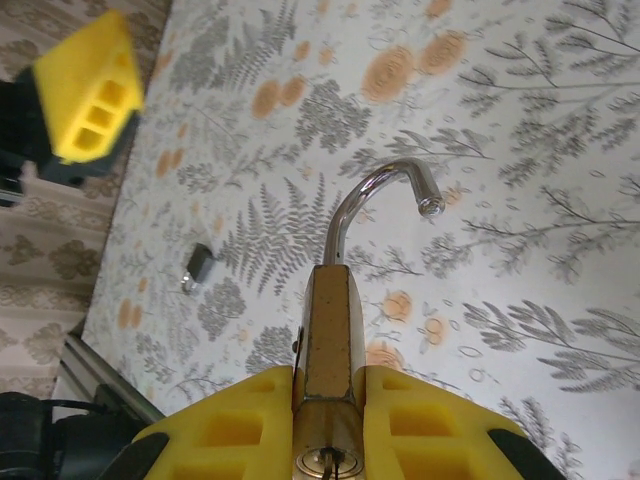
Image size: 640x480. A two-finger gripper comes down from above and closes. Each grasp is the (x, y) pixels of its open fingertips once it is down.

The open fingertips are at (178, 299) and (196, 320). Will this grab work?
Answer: No

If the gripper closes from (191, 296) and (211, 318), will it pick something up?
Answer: No

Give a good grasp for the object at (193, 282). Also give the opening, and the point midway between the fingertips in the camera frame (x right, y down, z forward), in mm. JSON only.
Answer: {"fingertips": [[186, 261], [218, 280]], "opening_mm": 71, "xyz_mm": [-120, 30, 384]}

